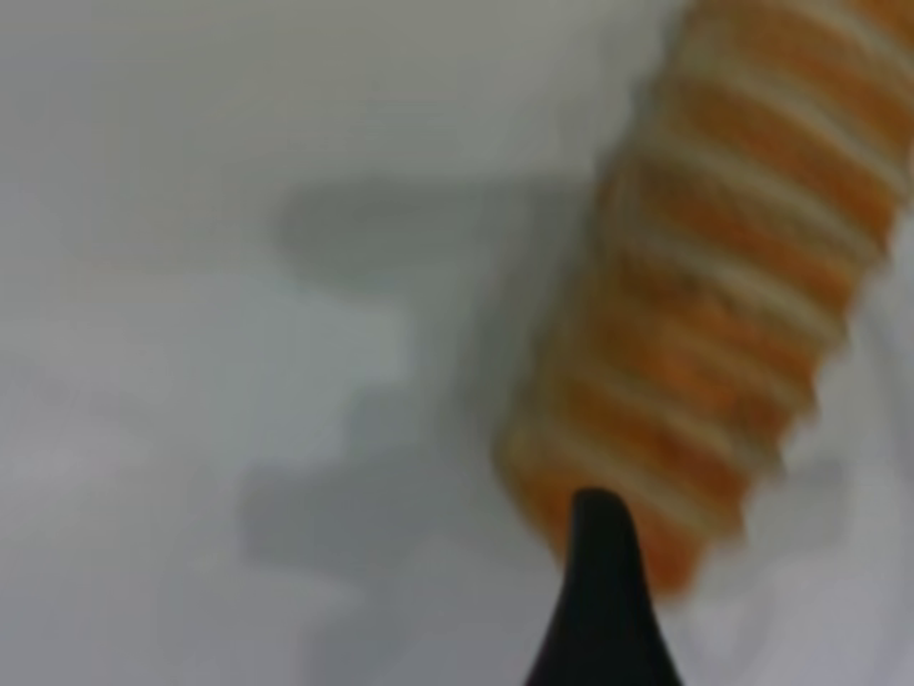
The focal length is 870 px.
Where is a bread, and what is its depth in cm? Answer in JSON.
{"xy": [714, 286], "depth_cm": 18.6}
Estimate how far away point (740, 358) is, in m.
0.187
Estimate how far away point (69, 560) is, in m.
0.228
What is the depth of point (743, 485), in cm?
19.3
